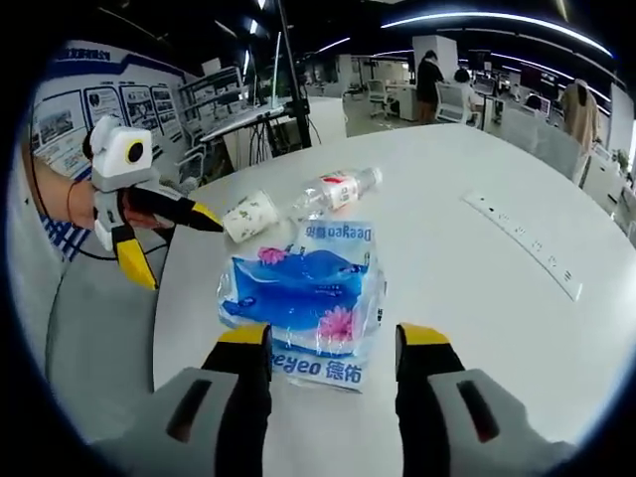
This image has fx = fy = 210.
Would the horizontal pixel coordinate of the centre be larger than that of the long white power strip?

no

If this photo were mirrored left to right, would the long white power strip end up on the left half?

yes

